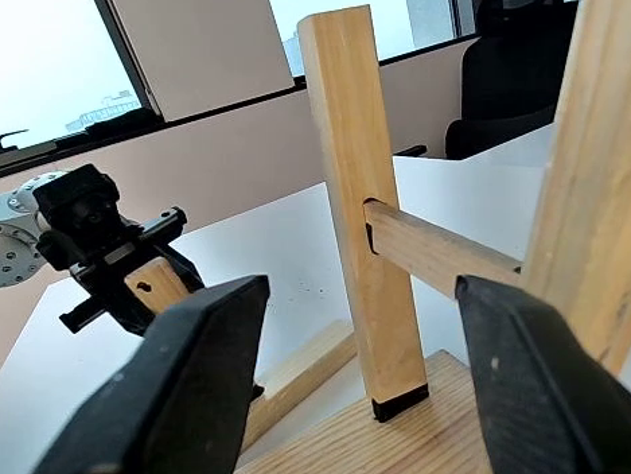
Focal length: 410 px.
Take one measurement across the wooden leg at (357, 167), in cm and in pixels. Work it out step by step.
Real size ≈ 21.5 cm
Endpoints: (332, 12), (397, 411)
Size in the image = √((397 - 332)² + (411 - 12)²) = 404 px
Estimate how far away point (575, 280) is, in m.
0.097
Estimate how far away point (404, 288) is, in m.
0.231
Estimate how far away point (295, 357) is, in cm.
33.9
